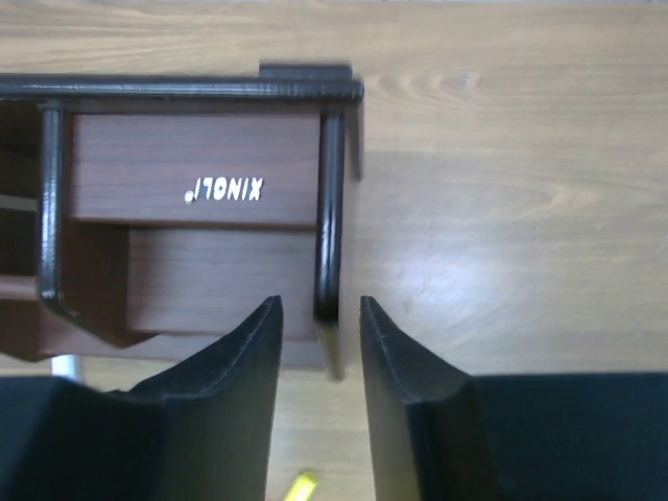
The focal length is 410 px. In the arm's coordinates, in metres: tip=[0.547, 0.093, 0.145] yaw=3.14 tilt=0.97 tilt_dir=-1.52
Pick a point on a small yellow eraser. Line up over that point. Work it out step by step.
Small yellow eraser: at (305, 480)
Where the gripper would land: (320, 306)
Error right in the picture ≈ -0.025 m
Error up in the picture ≈ -0.115 m
Picture right, in the arm's axes = (cos(yaw), sin(yaw)) = (cos(3.14), sin(3.14)) = (-1.000, 0.002)
Picture up, in the arm's axes = (-sin(yaw), cos(yaw)) = (-0.002, -1.000)
Move = error right × picture right + error up × picture up = -0.025 × (-1.000, 0.002) + (-0.115) × (-0.002, -1.000) = (0.025, 0.115) m
Target = tip + move = (0.547, 0.093) + (0.025, 0.115) = (0.572, 0.208) m
Distance to move = √(0.025² + 0.115²) = 0.118 m
Lined up already (within 0.02 m)? 0.118 ≥ 0.02, so no
